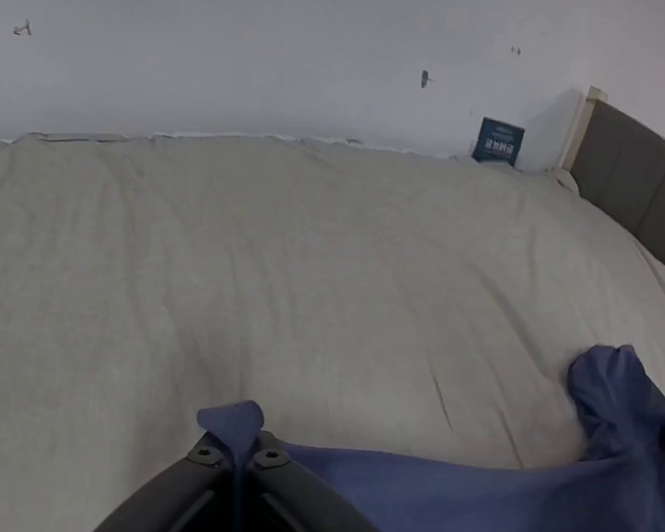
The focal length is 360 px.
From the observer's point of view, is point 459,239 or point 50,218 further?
point 459,239

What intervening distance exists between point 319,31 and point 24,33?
69.6 cm

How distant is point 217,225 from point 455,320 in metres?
0.312

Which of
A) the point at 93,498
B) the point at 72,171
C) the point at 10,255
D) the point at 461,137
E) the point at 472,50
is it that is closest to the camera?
the point at 93,498

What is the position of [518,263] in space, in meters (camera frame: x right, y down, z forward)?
(0.303, -0.005, 0.543)

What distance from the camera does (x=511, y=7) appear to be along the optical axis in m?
0.755

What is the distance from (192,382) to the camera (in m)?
0.263

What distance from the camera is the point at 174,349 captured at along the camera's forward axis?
28.2 centimetres

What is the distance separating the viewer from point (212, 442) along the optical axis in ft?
0.307

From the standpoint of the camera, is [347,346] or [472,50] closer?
[347,346]

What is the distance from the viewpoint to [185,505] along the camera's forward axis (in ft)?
0.204

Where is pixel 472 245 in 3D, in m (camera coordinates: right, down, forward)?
(0.224, -0.033, 0.553)

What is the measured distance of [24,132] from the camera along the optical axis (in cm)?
63.4

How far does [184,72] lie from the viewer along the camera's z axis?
691 millimetres

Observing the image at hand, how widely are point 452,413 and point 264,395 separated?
0.173 metres

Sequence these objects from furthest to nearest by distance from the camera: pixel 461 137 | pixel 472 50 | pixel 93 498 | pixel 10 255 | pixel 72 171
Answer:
1. pixel 461 137
2. pixel 472 50
3. pixel 72 171
4. pixel 10 255
5. pixel 93 498

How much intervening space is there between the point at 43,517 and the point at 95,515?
4.0 cm

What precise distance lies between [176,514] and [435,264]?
0.460 m

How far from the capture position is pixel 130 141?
2.063ft

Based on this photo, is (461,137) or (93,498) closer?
(93,498)

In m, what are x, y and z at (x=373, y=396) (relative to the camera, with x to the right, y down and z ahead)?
(0.039, 0.112, 0.301)

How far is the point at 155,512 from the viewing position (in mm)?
57

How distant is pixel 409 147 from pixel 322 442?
0.871 metres
